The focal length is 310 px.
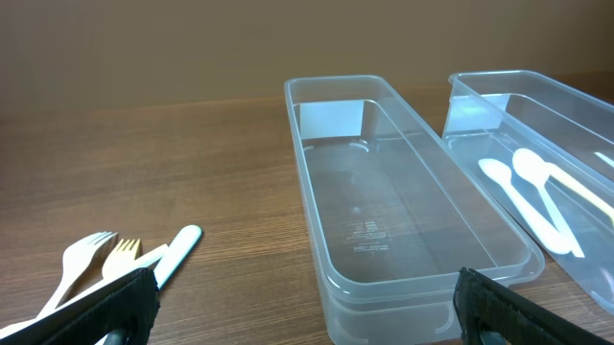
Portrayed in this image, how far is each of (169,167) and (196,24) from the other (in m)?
0.26

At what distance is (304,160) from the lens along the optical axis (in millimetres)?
260

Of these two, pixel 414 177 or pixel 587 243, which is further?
pixel 414 177

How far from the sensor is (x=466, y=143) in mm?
403

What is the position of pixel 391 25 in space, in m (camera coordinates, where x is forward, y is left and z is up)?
(0.567, -0.155, 0.271)

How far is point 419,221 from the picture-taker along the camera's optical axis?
0.33m

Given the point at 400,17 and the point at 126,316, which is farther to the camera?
the point at 400,17

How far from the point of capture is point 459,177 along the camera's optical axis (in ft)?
0.83

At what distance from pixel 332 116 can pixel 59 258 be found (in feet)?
1.14

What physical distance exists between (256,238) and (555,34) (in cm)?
73.4

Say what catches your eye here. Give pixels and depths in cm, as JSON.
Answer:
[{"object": "white knife", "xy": [145, 259], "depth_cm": 29.1}]

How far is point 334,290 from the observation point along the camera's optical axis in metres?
0.17

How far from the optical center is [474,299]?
0.276 feet

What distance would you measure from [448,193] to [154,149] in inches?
15.62

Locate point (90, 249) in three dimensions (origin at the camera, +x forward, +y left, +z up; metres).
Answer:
(0.290, 0.204, -0.072)

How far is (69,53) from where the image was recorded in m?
0.51

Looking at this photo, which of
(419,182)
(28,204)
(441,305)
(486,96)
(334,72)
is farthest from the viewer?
(334,72)

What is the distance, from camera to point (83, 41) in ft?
1.64
